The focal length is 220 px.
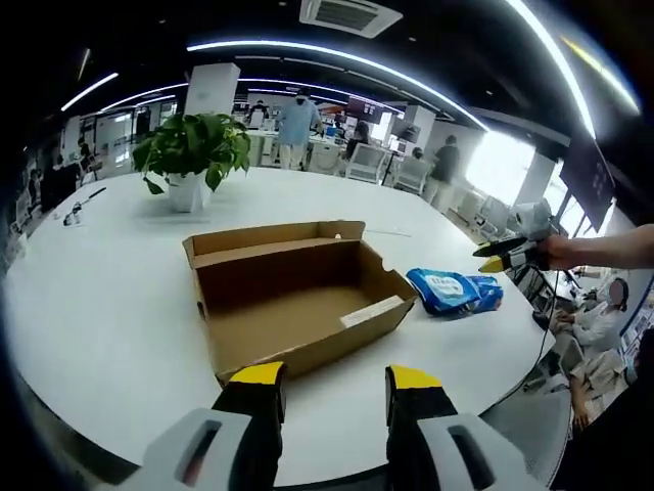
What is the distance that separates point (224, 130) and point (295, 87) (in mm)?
6030

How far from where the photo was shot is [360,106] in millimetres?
2533

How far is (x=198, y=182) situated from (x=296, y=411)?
0.572m

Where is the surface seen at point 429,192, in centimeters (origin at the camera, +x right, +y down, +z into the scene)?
(155.0, -122.8, 321.6)

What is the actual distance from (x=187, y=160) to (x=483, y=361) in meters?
0.796

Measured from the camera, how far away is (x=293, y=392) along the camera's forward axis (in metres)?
0.236

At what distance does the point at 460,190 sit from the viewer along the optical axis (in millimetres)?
3768

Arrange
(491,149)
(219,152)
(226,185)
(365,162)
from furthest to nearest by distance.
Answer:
(491,149)
(365,162)
(226,185)
(219,152)

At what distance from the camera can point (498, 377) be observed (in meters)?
0.300

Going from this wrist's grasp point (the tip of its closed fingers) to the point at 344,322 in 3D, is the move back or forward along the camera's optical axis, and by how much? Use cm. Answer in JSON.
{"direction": "forward", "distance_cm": 14.3}

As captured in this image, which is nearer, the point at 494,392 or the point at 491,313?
the point at 494,392

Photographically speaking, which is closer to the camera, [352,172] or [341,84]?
[352,172]

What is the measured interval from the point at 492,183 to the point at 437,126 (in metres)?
2.379

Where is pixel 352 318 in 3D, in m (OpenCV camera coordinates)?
(0.020, 0.068, 0.275)

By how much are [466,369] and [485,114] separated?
16.480 feet

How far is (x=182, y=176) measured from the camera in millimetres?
409

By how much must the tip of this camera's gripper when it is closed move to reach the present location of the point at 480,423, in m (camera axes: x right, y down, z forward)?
(0.052, 0.004, -0.078)

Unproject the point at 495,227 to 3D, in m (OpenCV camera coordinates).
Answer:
(2.134, -0.524, 2.301)

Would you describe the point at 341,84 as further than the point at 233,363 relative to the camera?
Yes

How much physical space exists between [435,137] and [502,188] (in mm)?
2447

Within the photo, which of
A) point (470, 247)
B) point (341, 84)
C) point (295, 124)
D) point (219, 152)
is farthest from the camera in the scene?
point (341, 84)

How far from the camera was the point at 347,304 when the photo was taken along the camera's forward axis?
1.249 feet

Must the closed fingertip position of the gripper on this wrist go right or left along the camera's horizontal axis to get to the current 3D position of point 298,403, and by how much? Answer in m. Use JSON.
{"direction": "left", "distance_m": 0.044}

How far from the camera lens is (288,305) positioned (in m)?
0.346

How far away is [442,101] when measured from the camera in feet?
11.154

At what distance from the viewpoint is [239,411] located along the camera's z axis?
0.061 meters

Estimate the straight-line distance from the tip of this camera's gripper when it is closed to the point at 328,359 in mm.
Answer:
168
